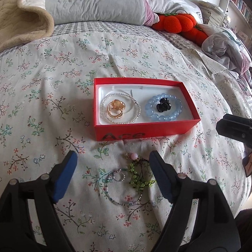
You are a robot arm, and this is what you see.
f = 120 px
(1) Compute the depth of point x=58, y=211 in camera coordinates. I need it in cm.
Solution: 12.5
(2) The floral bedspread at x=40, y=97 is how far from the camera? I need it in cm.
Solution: 20.5
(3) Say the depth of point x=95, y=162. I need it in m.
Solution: 0.171
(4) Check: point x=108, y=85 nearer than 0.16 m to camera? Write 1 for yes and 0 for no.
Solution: 0
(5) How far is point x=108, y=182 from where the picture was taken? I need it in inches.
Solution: 6.6
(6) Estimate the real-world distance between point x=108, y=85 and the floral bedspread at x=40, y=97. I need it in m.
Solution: 0.156
